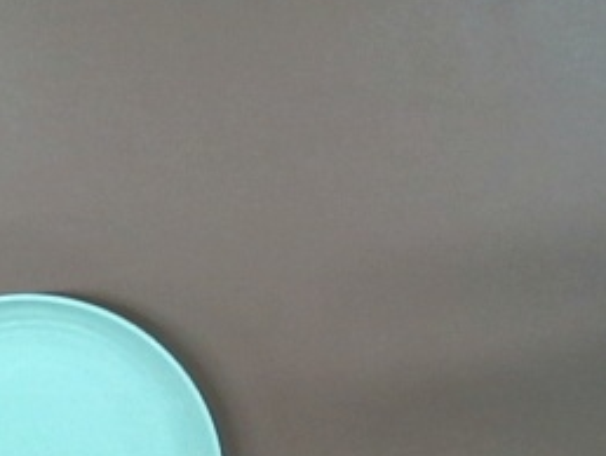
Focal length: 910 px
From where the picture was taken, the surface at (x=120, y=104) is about 47 cm away.
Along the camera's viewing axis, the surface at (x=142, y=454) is 48 cm out.
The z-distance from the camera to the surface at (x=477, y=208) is 50 cm.
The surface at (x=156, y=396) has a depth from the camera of 47 cm.
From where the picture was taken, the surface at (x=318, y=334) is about 49 cm away.
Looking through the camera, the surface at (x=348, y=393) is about 49 cm away.
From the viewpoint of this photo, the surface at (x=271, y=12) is 47 cm away.
